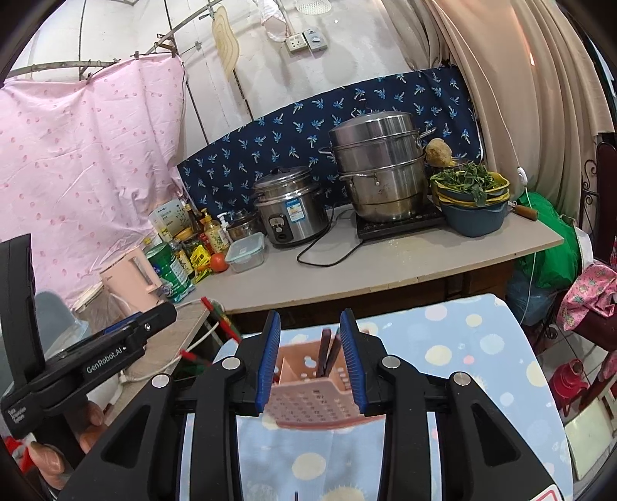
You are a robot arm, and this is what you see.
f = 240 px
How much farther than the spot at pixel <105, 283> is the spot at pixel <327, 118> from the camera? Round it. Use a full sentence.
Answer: The depth offset of the spot at pixel <327, 118> relative to the spot at pixel <105, 283> is 35 cm.
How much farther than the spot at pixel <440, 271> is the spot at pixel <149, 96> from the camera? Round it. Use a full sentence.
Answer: The depth offset of the spot at pixel <149, 96> relative to the spot at pixel <440, 271> is 27 cm.
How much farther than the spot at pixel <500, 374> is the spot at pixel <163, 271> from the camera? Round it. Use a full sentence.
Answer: The depth offset of the spot at pixel <163, 271> relative to the spot at pixel <500, 374> is 48 cm.
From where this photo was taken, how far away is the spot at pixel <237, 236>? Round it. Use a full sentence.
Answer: The depth of the spot at pixel <237, 236> is 105 cm.
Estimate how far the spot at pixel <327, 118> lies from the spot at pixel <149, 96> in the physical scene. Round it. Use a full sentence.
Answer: The actual distance between the spot at pixel <149, 96> and the spot at pixel <327, 118> is close to 89 cm.
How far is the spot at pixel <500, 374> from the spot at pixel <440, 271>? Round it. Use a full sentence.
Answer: The Euclidean distance from the spot at pixel <500, 374> to the spot at pixel <440, 271> measures 29 cm.
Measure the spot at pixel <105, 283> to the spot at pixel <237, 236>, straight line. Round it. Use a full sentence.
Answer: In the real scene, the spot at pixel <105, 283> and the spot at pixel <237, 236> are separated by 63 cm, point to point.
